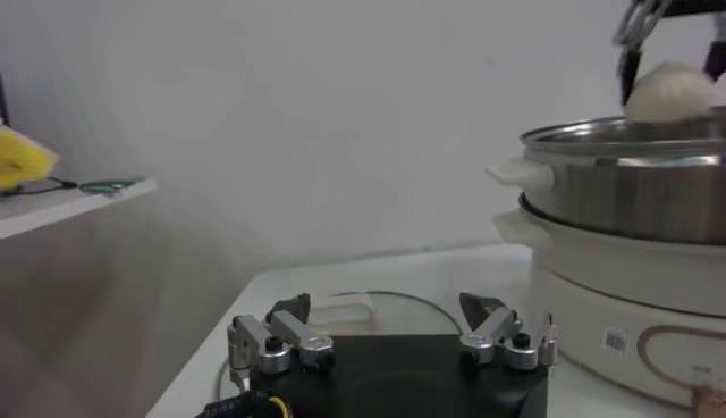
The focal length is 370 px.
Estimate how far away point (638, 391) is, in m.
0.317
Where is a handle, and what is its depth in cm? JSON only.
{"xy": [523, 173], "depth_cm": 35.7}
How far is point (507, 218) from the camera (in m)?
0.409
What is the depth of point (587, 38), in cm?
61.4
